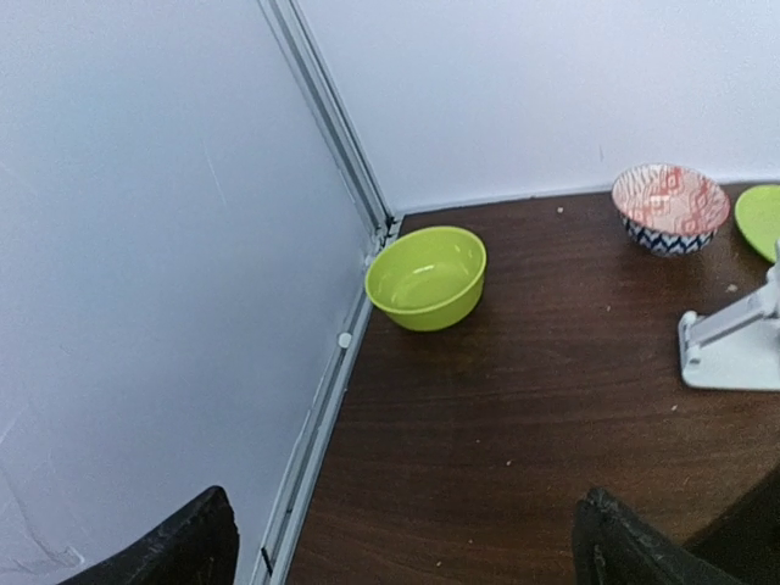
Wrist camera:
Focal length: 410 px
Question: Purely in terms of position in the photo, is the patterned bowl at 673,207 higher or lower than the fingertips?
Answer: Higher

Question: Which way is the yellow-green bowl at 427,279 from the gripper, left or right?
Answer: Right

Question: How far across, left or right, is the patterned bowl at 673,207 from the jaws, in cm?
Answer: Right 28.2 cm

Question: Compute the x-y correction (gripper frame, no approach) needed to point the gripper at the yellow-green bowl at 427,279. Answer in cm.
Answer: Right 2.2 cm, down 5.9 cm

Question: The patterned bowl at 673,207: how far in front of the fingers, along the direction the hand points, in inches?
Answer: Approximately 12.1 in

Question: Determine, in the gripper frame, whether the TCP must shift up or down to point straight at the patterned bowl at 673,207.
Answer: Up

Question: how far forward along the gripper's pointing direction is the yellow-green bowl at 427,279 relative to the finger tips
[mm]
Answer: Approximately 322 mm

